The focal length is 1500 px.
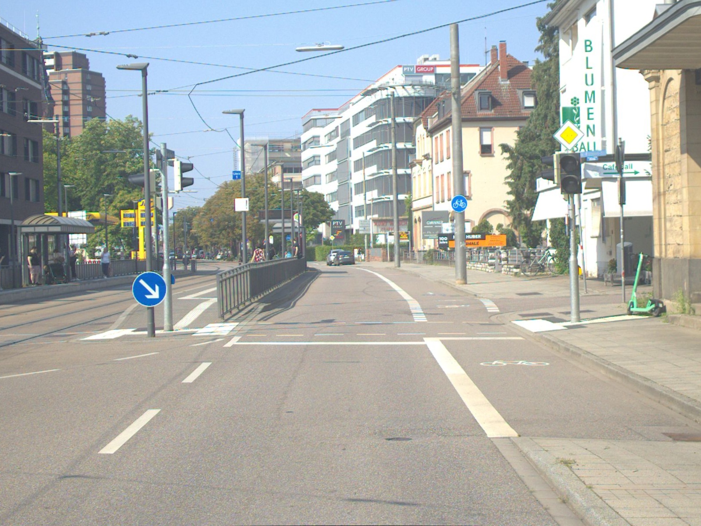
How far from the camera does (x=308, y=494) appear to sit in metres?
9.40

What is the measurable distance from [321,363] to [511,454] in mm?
9344

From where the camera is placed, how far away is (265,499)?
30.2 feet

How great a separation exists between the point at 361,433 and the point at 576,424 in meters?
2.08

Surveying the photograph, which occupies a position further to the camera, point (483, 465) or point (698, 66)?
point (698, 66)

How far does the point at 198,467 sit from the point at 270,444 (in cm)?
131

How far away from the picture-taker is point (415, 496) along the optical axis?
946 centimetres

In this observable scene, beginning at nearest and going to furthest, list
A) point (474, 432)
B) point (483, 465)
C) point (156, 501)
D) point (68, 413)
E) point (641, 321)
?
1. point (156, 501)
2. point (483, 465)
3. point (474, 432)
4. point (68, 413)
5. point (641, 321)

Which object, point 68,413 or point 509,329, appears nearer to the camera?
point 68,413

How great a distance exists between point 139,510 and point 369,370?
416 inches

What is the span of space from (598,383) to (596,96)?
3269 centimetres

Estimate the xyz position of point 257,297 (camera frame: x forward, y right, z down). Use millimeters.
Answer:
(34345, -2124, 792)

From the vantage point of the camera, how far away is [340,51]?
53.3 meters

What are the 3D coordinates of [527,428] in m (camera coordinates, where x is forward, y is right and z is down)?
(13.13, 1.55, 1.43)

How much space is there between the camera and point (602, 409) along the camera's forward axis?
48.8 feet

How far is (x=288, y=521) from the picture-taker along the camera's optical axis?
853 centimetres

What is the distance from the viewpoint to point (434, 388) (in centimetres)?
1707

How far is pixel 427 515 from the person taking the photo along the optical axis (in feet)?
29.0

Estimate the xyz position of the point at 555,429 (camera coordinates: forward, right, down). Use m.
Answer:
(13.18, 1.80, 1.45)

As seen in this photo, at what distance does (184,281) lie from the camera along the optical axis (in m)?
25.9

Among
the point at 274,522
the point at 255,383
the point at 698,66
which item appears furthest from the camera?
the point at 698,66

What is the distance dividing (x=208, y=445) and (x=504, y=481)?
274 cm

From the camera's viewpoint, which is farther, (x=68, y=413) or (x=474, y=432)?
(x=68, y=413)
